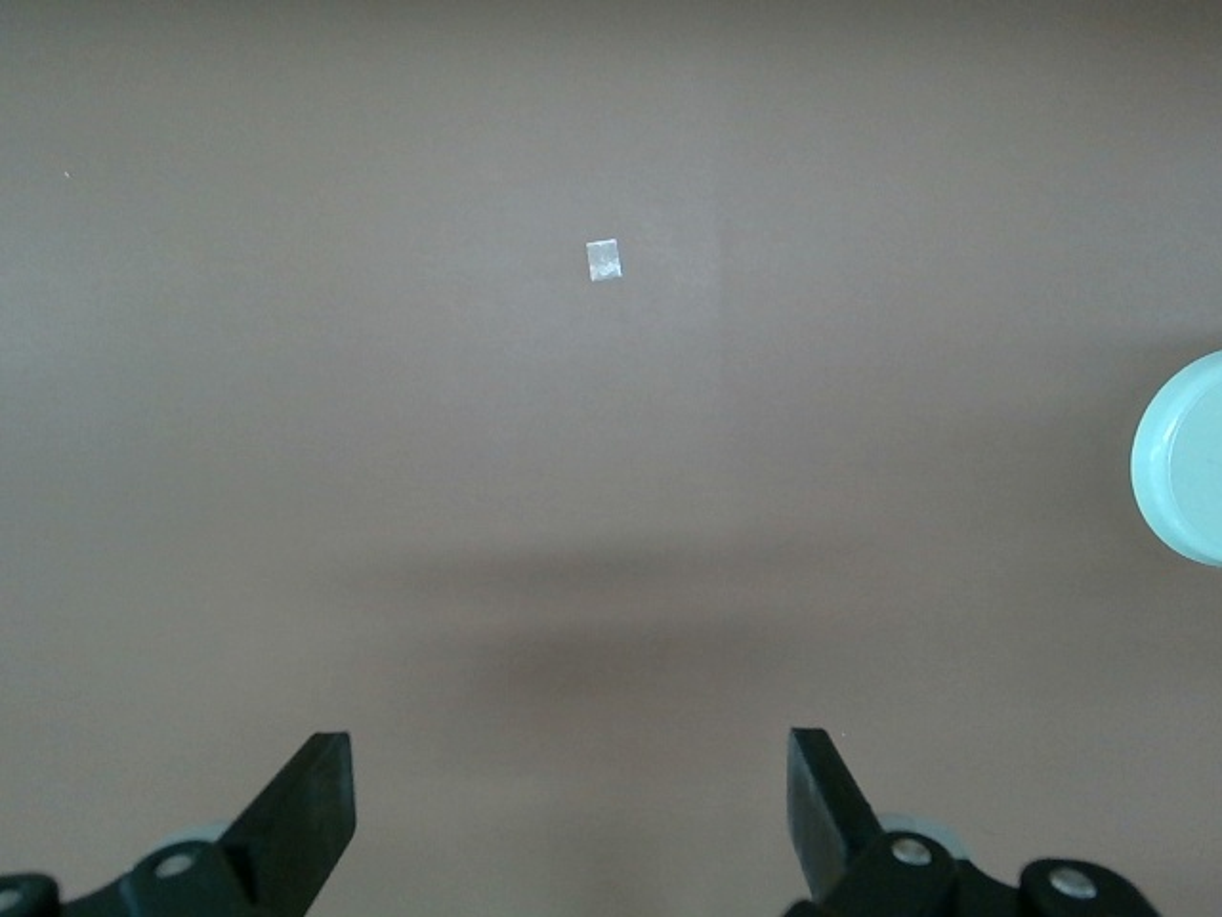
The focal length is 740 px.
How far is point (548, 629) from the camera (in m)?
0.616
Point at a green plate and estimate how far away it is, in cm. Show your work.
Pixel: (1182, 461)
Opposite edges: (1176, 373), (1176, 551)
Apparent size = 551 − 373 = 178 px
Actual size ≈ 14.4 cm
Depth = focal length × actual size ÷ apparent size = 740 × 14.4 ÷ 178 = 59.9 cm
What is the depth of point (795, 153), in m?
0.570
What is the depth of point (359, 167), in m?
0.573
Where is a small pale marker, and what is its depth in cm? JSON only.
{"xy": [602, 260], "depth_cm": 58.0}
